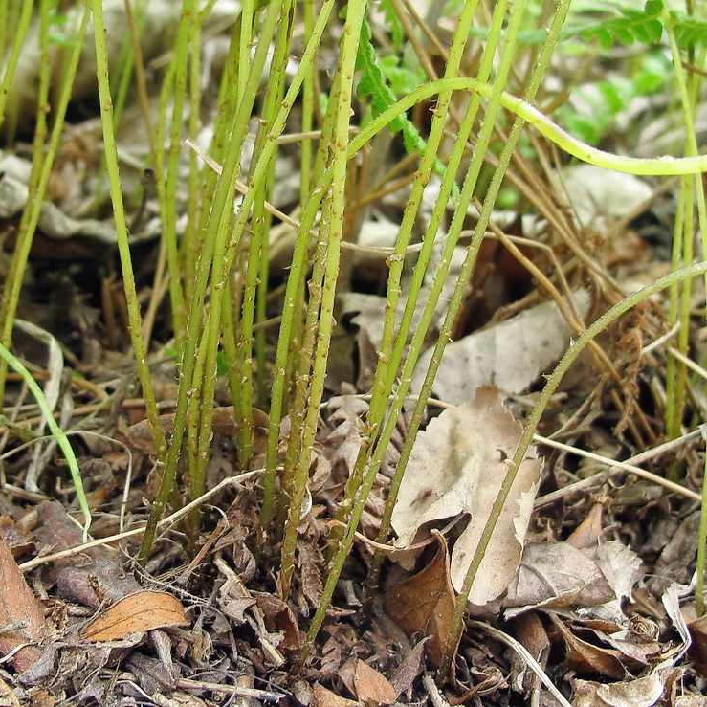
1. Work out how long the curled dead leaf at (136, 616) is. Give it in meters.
0.030 meters
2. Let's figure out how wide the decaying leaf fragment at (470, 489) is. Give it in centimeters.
4.6 centimeters
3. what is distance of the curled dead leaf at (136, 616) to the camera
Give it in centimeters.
34.3 centimeters
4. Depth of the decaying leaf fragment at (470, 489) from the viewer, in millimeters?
372 millimeters
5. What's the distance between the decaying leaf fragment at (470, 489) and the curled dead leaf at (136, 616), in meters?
0.116 meters
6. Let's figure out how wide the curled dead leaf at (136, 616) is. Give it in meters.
0.012 meters
